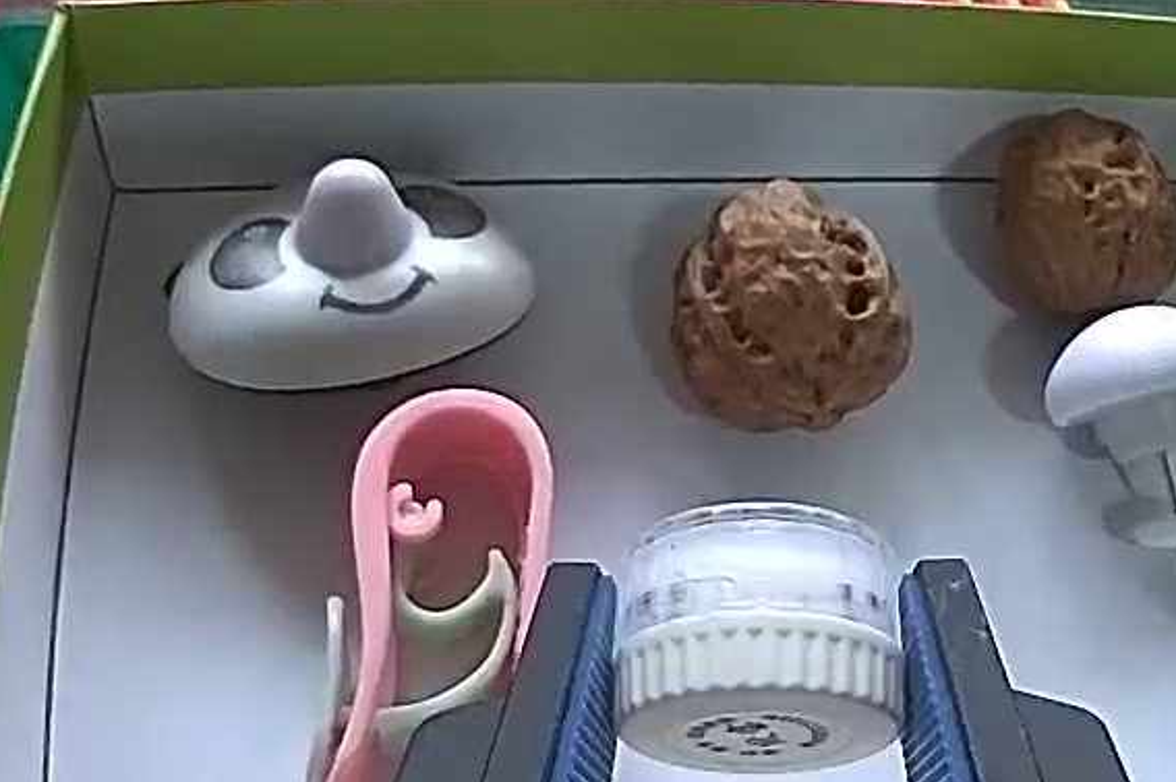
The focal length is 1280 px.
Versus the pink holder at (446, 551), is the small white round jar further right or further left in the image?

right

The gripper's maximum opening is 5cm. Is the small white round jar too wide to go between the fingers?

no

